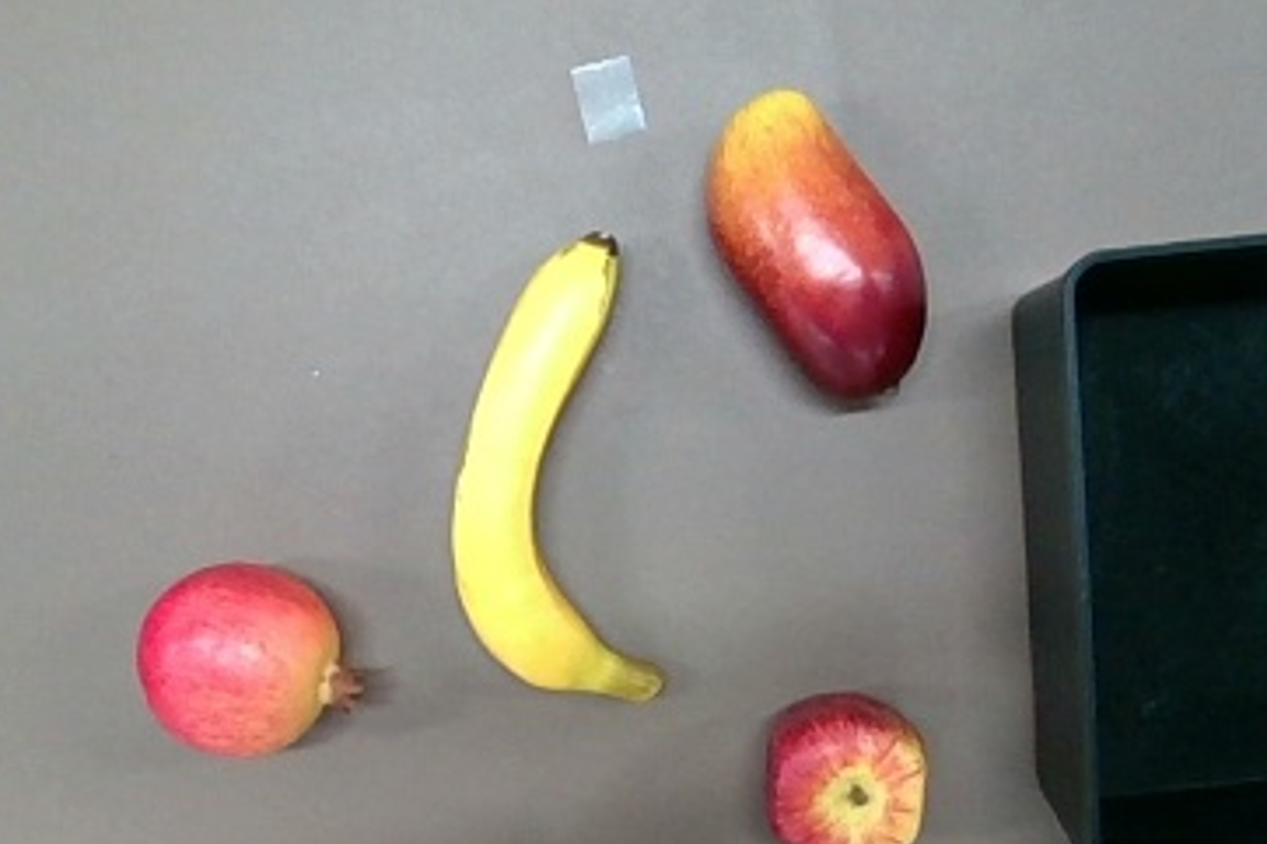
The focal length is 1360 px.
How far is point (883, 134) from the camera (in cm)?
54.2
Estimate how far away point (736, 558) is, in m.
0.573
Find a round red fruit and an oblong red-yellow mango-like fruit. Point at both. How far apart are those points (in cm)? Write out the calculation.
Round red fruit: at (239, 660), depth ≈ 51.1 cm
Oblong red-yellow mango-like fruit: at (813, 246), depth ≈ 49.8 cm
Gap in the image plane ≈ 26.3 cm
Depth gap = 51.1 − 49.8 = 1.3 cm
Total distance = √(gap in the image plane² + depth gap²) = √(26.3² + 1.3²) = 26.3 cm
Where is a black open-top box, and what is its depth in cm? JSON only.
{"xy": [1065, 579], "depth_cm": 49.6}
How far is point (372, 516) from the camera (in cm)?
56.9
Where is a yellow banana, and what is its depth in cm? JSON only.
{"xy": [519, 467], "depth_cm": 53.1}
